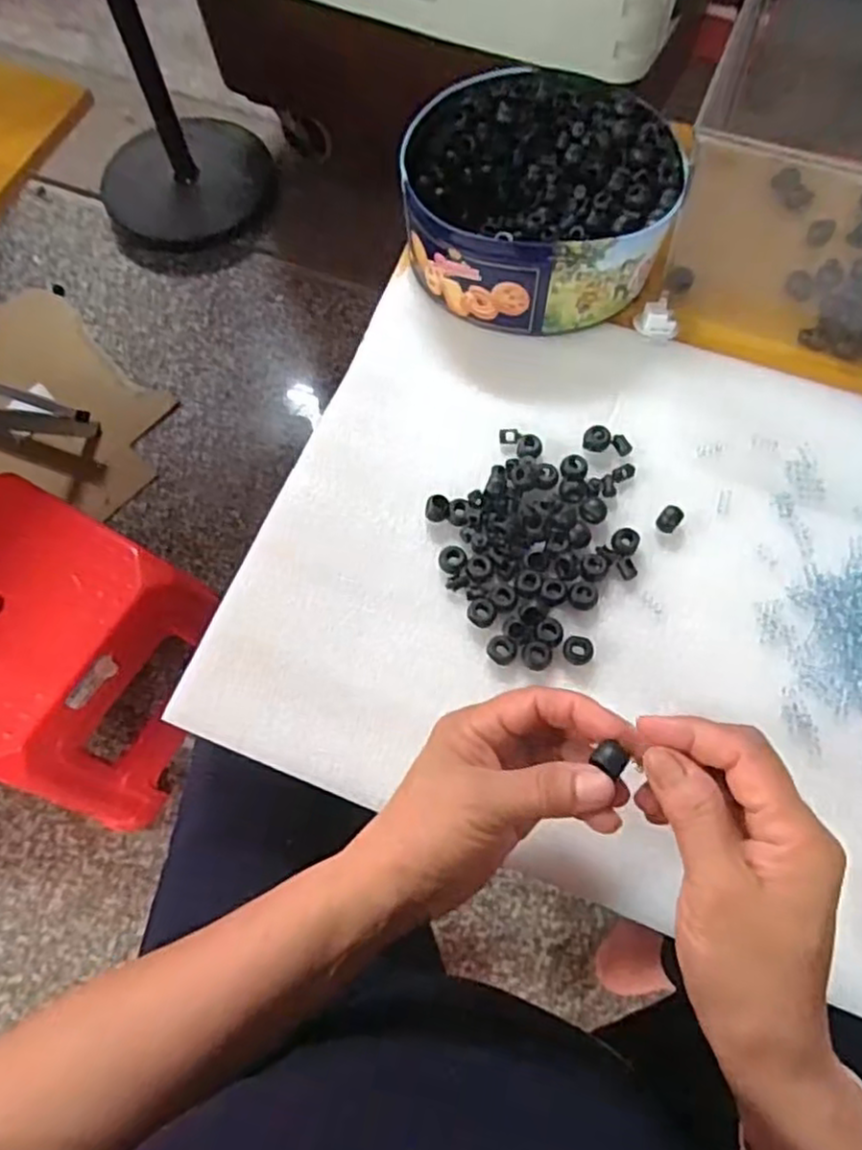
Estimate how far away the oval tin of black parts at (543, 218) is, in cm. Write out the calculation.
Edges: (399, 185), (688, 185)
Physical size ≈ 21.2 cm
Size in pixels = 688 − 399 = 289 px
Focal length ≈ 690 px
Distance from the camera = focal length × physical size ÷ size in pixels = 690 × 21.2 ÷ 289 = 50.6 cm
